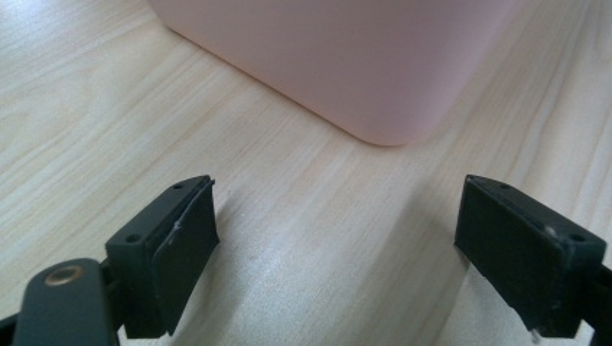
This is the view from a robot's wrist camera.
Query: Please report how much more distance separates the camera from the point at 225,129 than from the point at 211,287. (Unit: millimeters)
Result: Roughly 36 mm
Query: Please report how much more distance separates the camera from the point at 541,167 than from the point at 451,329. (Unit: millimeters)
Result: Roughly 33 mm
Query: From the camera, how far is the point at 136,192? (Unit: millimeters)
Result: Roughly 139 mm
Query: I want to know how far the point at 254,248 is from the camera. (Unit: millimeters)
Result: Roughly 128 mm
Query: What's the length of the vector from the point at 221,173 to the point at 451,329? (Unit: millimeters)
Result: Roughly 112 mm
